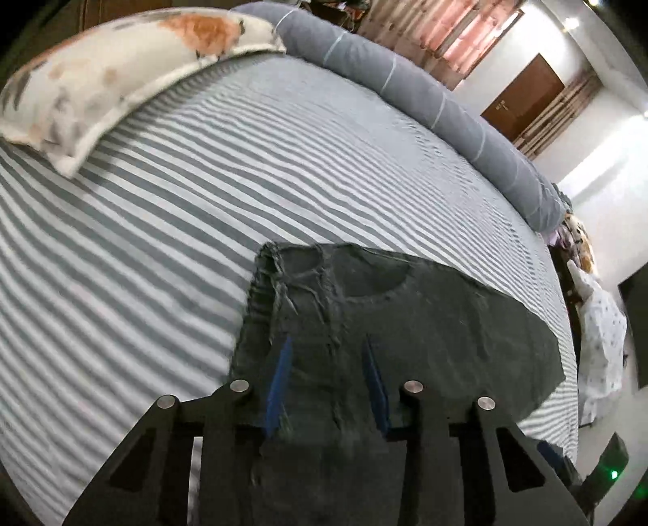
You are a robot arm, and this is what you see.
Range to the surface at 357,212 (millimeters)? 265 millimetres
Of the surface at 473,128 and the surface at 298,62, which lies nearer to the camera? The surface at 298,62
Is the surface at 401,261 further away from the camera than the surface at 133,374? Yes
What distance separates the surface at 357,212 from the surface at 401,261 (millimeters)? 72 millimetres
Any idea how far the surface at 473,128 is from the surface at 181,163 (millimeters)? 839 millimetres
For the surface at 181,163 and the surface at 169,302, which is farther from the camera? The surface at 181,163
